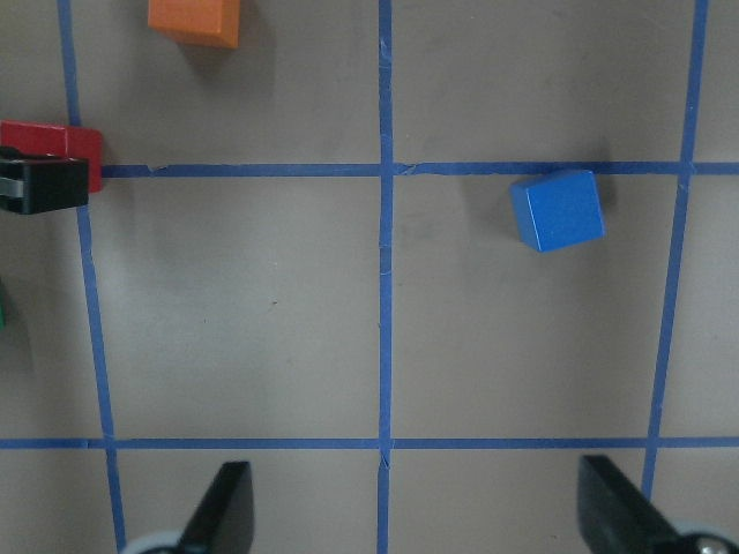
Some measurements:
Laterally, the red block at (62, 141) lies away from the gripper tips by 232 millimetres left.
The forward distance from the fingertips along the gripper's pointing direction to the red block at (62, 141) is 229 millimetres.
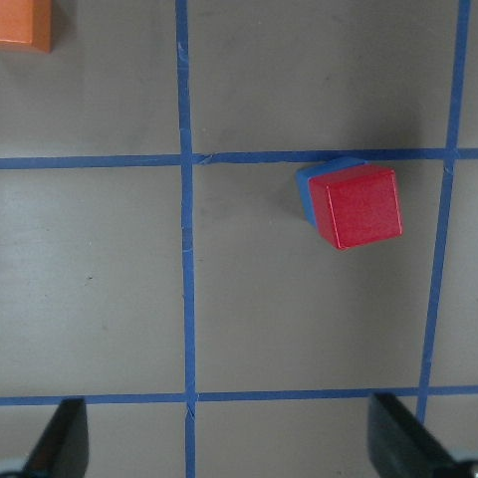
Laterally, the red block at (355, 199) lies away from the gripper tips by 103 millimetres right.
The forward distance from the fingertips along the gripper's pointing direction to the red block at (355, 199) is 177 millimetres.
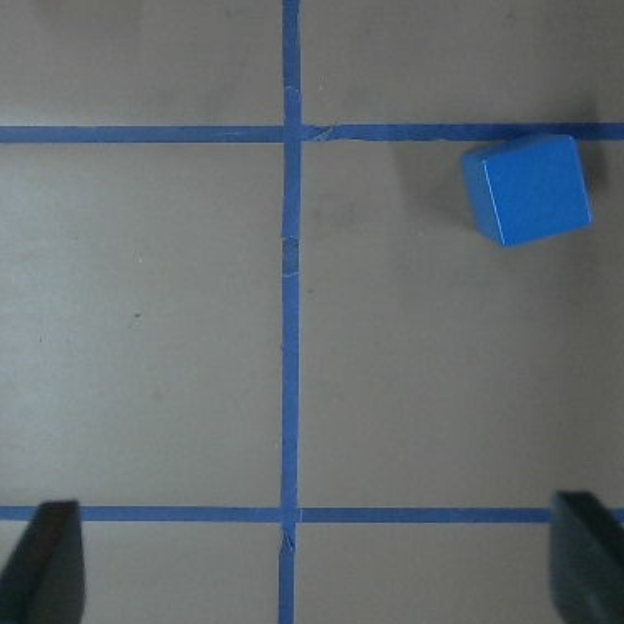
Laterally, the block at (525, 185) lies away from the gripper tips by 128 millimetres right.
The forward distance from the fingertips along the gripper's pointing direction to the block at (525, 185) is 252 millimetres.
